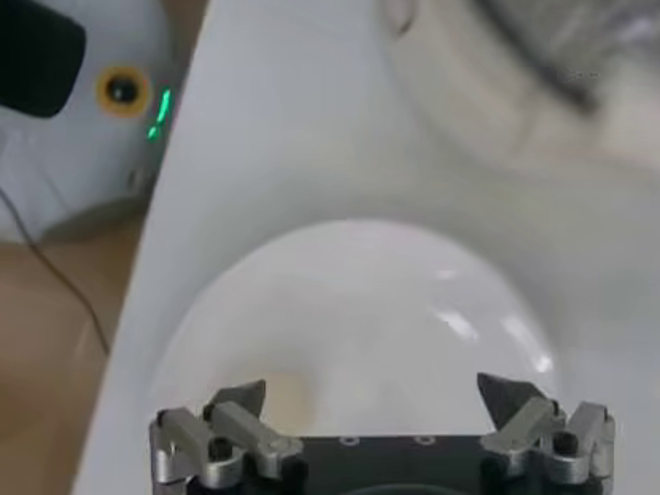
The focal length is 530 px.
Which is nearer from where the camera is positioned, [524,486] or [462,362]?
[524,486]

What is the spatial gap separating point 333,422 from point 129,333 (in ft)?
0.53

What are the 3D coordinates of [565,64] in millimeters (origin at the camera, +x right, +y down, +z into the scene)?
(118, -91, 260)

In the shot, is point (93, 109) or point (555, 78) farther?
point (93, 109)

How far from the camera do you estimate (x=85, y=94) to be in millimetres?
858

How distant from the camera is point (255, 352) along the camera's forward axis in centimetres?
38.2

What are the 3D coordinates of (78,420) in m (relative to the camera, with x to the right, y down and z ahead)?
(-0.498, 0.345, 1.042)

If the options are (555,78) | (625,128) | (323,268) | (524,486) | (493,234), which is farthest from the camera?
(493,234)

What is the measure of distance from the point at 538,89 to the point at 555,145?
1.27 inches

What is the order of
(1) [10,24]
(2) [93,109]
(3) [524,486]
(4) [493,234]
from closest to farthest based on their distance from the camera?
(3) [524,486] → (4) [493,234] → (1) [10,24] → (2) [93,109]

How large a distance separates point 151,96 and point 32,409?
655mm

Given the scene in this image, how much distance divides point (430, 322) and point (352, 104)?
0.592 ft

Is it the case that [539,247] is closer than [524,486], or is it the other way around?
[524,486]

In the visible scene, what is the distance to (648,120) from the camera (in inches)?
9.06

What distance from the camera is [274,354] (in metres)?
0.39

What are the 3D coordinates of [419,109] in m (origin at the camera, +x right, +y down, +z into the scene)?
(0.072, -0.111, 0.422)

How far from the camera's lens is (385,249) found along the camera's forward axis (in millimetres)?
388

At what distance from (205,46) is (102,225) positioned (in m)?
0.73

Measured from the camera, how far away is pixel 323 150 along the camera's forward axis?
408 millimetres

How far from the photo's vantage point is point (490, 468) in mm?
146

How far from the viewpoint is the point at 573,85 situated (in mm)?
267

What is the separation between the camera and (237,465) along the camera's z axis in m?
0.15

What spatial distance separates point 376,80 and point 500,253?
172mm
